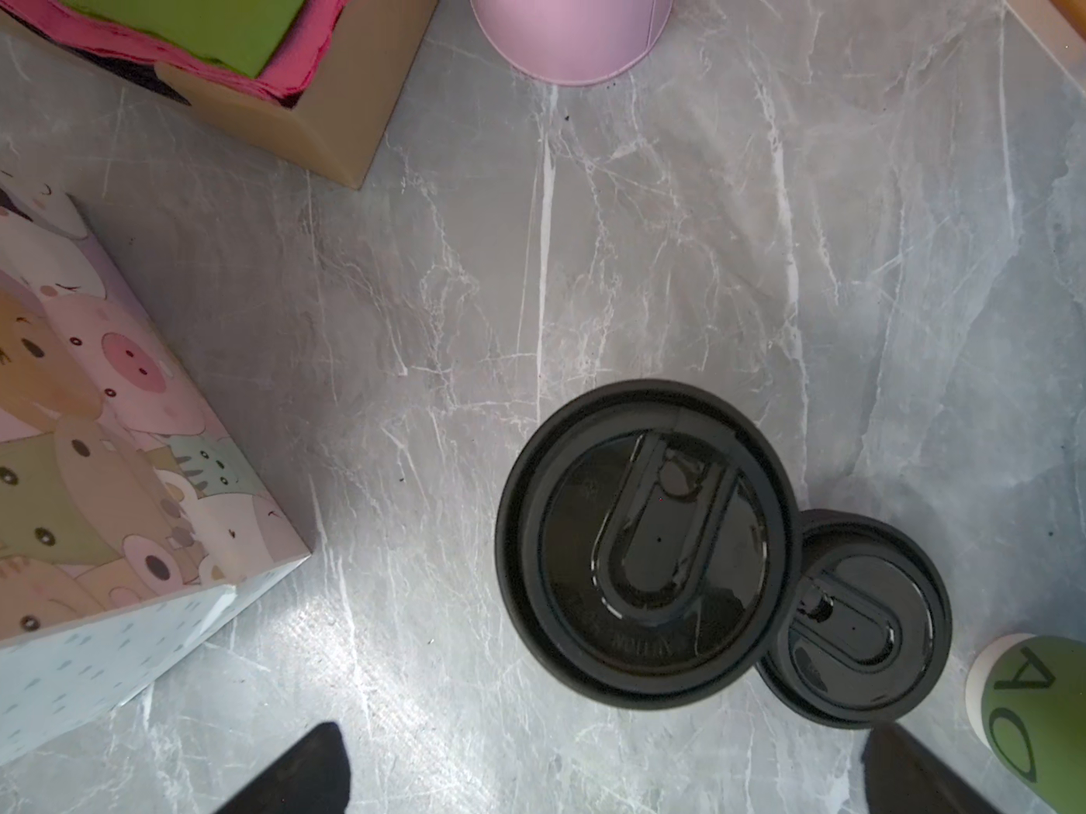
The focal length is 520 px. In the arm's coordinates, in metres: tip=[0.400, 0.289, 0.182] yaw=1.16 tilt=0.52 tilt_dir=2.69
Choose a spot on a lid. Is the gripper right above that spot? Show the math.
Lid: at (645, 544)
Going straight down, the gripper lands at: (594, 664)
Gap right in the image: about 0.014 m
Gap up in the image: about 0.029 m
Image right, in the arm's axes = (cos(yaw), sin(yaw)) = (cos(1.16), sin(1.16)) = (0.399, 0.917)
Image up, in the arm's axes = (-sin(yaw), cos(yaw)) = (-0.917, 0.399)
Move = gap right * image right + gap up * image up = 0.014 * (0.399, 0.917) + 0.029 * (-0.917, 0.399) = (-0.021, 0.024) m
New position = tip + move = (0.400, 0.289) + (-0.021, 0.024) = (0.379, 0.313) m
Distance to move = sqrt((-0.021)^2 + 0.024^2) = 0.032 m
Lined up (within 0.02 m)? 0.032 >= 0.02, so no
